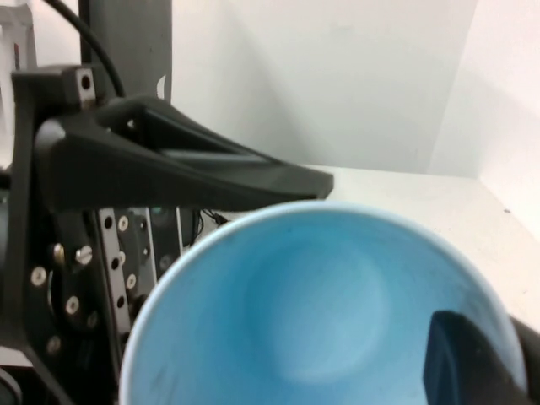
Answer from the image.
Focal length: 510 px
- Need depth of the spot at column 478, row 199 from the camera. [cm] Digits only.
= 74.8
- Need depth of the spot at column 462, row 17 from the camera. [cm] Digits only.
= 75.1
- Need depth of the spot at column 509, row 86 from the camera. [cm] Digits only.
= 69.8
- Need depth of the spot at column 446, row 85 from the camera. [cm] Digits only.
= 80.3
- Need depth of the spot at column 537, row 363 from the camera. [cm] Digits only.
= 9.0
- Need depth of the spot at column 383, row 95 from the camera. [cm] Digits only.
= 80.3
